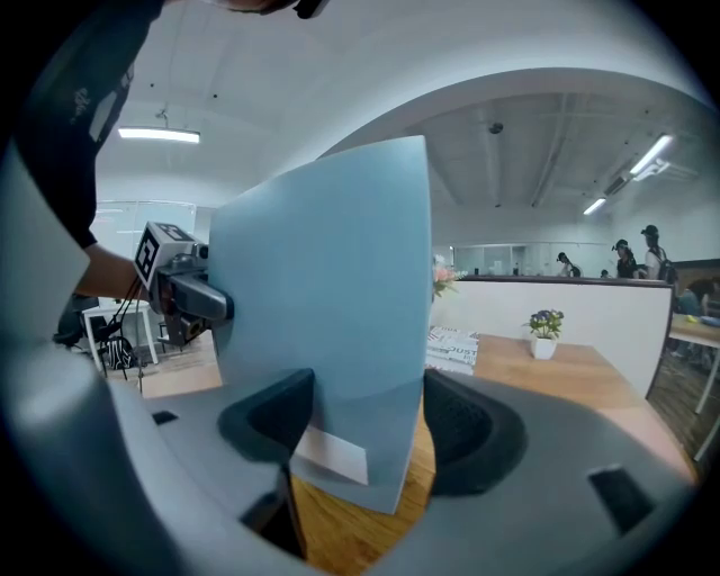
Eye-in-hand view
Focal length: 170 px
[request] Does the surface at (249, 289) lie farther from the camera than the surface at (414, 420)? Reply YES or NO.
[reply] YES
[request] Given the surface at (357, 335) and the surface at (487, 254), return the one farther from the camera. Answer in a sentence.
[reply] The surface at (487, 254) lies farther out.
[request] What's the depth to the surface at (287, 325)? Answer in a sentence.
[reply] It's about 10.1 centimetres away.
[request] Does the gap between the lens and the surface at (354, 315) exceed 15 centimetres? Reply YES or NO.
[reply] NO
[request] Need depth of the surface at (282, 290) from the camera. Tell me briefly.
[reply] Roughly 10.1 centimetres.
